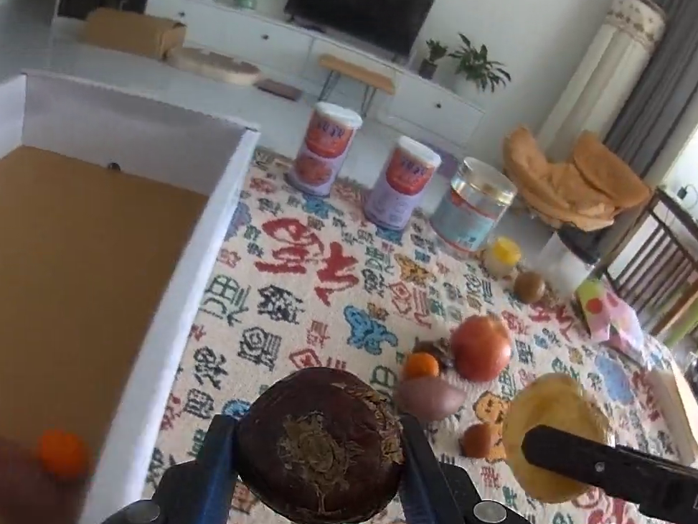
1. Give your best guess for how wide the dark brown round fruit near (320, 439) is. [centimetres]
4.3
